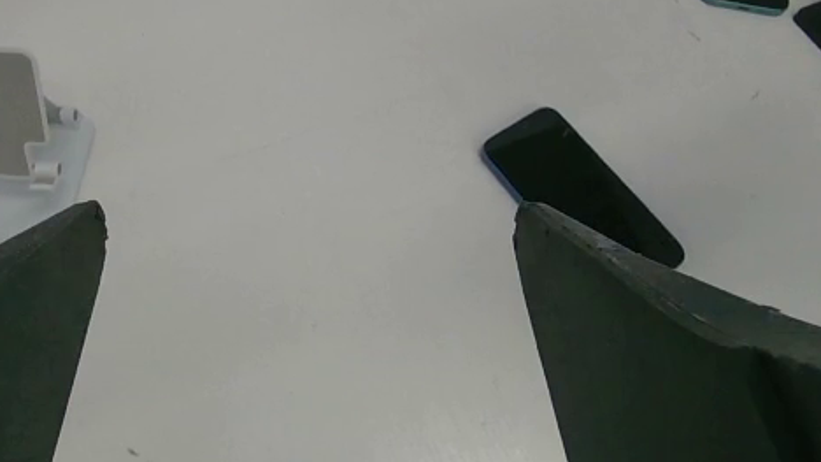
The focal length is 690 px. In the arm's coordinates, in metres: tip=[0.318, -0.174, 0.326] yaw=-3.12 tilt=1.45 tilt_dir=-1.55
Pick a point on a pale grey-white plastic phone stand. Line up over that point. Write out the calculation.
Pale grey-white plastic phone stand: at (34, 144)
Going straight down, the gripper lands at: (328, 447)
Offset right in the picture: about -0.190 m
Offset up in the picture: about 0.173 m
Picture right, in the arm's axes = (cos(yaw), sin(yaw)) = (cos(-3.12), sin(-3.12)) = (-1.000, -0.022)
Picture up, in the arm's axes = (-sin(yaw), cos(yaw)) = (0.022, -1.000)
Move = offset right * picture right + offset up * picture up = -0.190 * (-1.000, -0.022) + 0.173 * (0.022, -1.000) = (0.194, -0.169) m
Target = tip + move = (0.318, -0.174) + (0.194, -0.169) = (0.512, -0.343) m
Length of the move = sqrt(0.194^2 + (-0.169)^2) = 0.257 m
Lined up already (within 0.02 m)? 0.257 >= 0.02, so no
